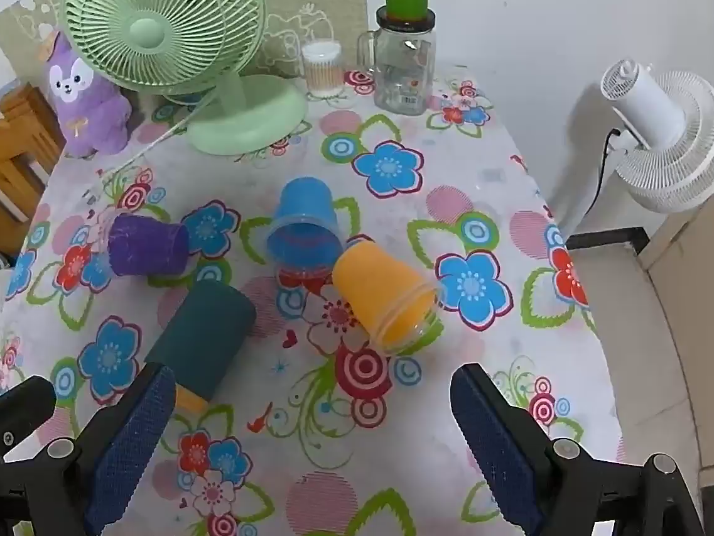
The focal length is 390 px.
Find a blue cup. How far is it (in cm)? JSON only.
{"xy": [302, 240], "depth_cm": 36.5}
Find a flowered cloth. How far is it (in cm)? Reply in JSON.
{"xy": [323, 509], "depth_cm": 26.5}
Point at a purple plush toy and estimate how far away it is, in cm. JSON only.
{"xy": [93, 110], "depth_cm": 47.5}
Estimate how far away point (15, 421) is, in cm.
10.0
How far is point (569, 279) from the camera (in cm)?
33.7
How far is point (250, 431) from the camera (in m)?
0.307
